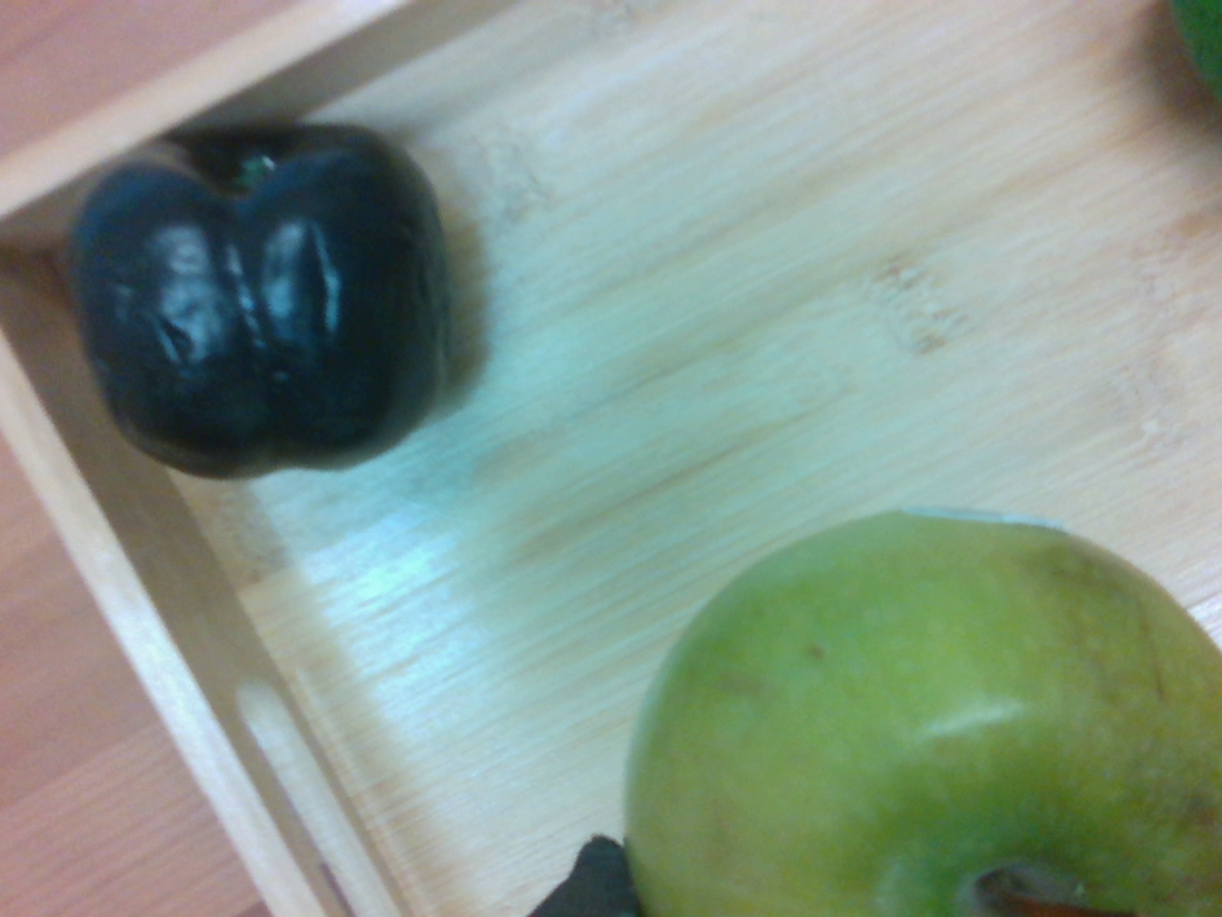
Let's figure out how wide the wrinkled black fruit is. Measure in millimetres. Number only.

58

